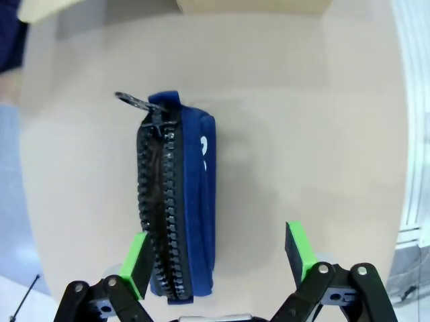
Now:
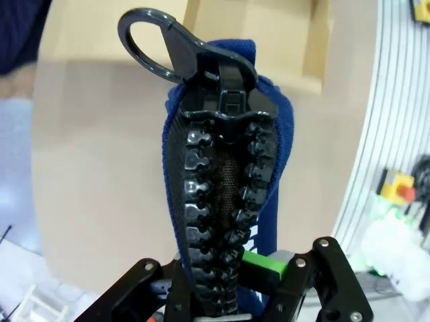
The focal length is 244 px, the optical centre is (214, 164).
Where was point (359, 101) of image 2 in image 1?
[382, 17]
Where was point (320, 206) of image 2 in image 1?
[383, 147]
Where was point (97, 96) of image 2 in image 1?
[85, 64]
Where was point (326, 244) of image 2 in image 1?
on the gripper
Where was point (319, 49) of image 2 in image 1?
out of view
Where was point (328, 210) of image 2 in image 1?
[393, 151]
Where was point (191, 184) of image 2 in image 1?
moved
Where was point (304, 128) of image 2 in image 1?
[335, 50]
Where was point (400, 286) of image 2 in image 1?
out of view
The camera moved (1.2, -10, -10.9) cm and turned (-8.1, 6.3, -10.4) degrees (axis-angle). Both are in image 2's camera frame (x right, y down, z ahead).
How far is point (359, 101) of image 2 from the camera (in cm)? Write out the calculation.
Same point in image 1: (382, 17)
Lens distortion: too large to triangulate
Depth by eye ≈ 35.8 cm
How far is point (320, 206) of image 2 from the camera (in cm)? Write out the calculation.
Same point in image 1: (383, 147)
Lens distortion: too large to triangulate
Depth by eye ≈ 40.6 cm
